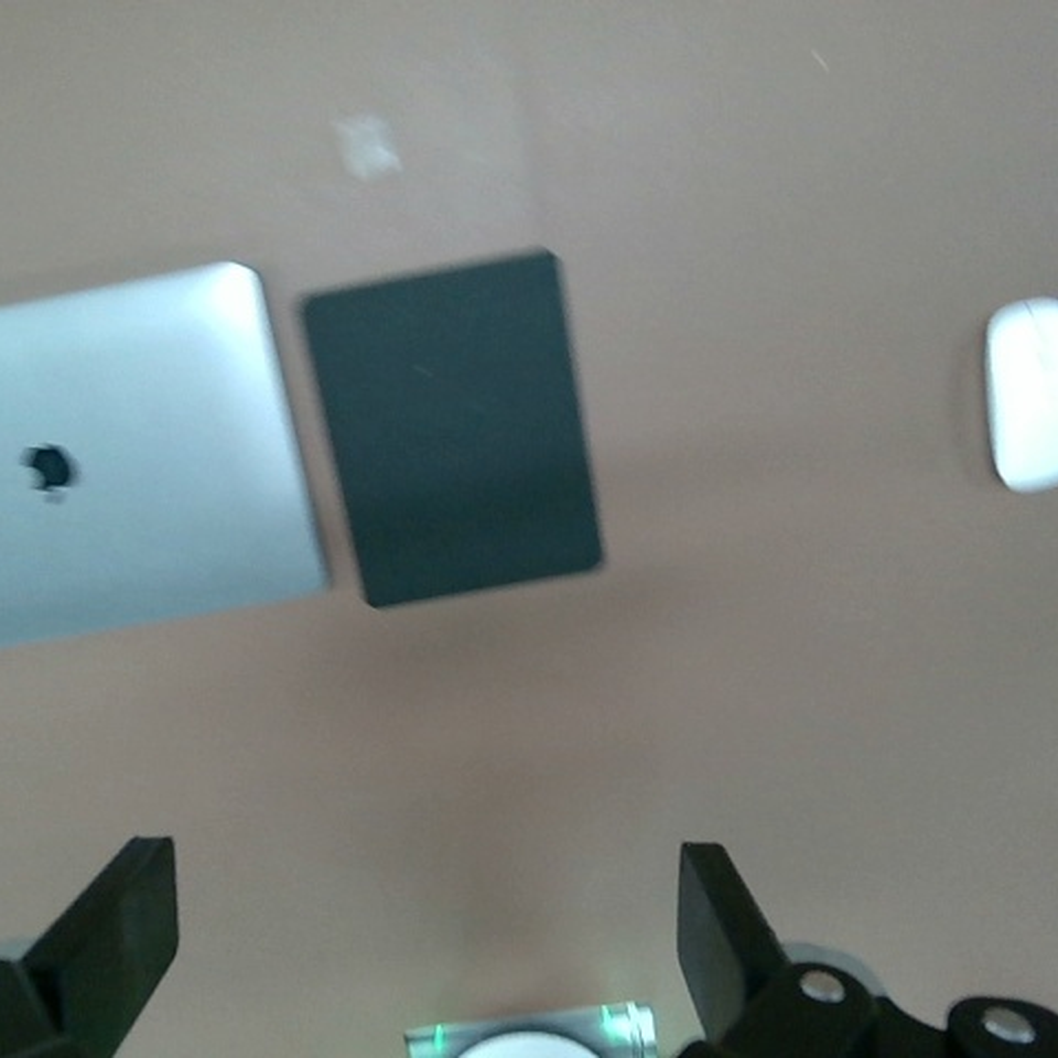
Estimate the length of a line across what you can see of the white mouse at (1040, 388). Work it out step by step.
Actual span ≈ 12.1 cm
Edges: (1040, 298), (1040, 490)
Span in the image = 490 - 298 = 192 px
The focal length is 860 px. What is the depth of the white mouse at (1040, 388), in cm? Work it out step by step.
Distance from the camera = focal length × actual span / span in the image = 860 × 12.1 / 192 = 54.2 cm
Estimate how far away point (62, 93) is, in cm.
48.9
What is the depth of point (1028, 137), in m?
0.500
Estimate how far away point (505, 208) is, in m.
0.508
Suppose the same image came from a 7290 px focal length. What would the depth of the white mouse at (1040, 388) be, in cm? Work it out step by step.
Distance from the camera = focal length × actual span / span in the image = 7290 × 12.1 / 192 = 459.4 cm
